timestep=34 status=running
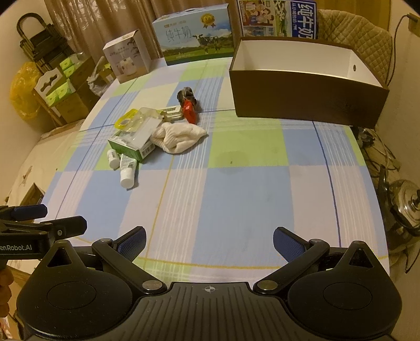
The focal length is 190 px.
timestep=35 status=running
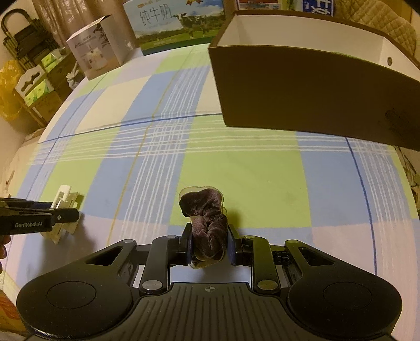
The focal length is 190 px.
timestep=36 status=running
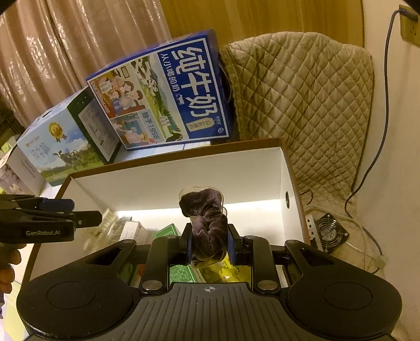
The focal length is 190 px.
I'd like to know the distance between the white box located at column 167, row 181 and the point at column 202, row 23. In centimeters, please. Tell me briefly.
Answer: Just about 34.2 cm.
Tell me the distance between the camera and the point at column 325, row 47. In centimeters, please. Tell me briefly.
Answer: Maybe 31.0 cm.
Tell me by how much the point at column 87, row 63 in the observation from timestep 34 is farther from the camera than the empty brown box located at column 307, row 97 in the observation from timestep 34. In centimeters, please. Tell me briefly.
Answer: Just about 76.2 cm.
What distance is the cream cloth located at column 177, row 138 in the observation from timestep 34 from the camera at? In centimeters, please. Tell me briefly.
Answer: Close to 36.4 cm.
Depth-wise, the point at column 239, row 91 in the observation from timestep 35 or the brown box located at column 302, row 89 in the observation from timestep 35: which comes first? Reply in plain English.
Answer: the brown box located at column 302, row 89 in the observation from timestep 35
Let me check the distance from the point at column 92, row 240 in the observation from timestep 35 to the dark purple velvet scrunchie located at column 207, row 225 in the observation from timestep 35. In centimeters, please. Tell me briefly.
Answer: 17.5 cm
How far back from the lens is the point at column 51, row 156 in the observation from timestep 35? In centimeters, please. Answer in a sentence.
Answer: The point at column 51, row 156 in the observation from timestep 35 sits about 34.4 cm away.
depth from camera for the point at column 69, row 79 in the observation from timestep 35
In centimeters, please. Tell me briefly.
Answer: Depth: 85.5 cm.
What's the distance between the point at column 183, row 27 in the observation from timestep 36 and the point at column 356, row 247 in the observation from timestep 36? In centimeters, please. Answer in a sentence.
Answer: That's roughly 76.3 cm.
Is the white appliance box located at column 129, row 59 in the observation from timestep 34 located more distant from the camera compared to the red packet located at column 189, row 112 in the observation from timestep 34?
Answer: yes
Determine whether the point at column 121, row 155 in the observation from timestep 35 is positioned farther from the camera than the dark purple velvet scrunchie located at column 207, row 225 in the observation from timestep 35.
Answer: yes
